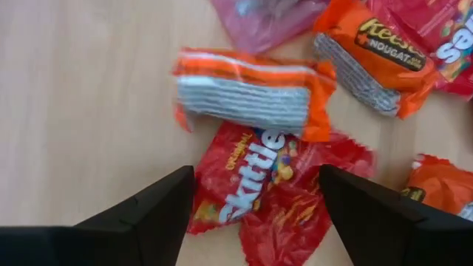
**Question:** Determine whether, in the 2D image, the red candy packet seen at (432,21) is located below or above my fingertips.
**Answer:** above

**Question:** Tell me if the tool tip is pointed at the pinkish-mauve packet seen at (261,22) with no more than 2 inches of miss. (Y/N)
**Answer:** N

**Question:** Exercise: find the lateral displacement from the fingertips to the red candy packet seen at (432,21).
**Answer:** 3.4 inches right

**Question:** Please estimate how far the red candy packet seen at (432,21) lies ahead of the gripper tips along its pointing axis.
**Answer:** 1.3 inches

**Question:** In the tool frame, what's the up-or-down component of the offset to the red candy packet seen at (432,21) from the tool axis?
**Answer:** 2.7 inches up

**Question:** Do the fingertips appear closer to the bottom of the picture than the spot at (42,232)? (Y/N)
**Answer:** N

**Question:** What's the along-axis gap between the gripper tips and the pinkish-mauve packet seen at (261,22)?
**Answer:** 1.4 inches

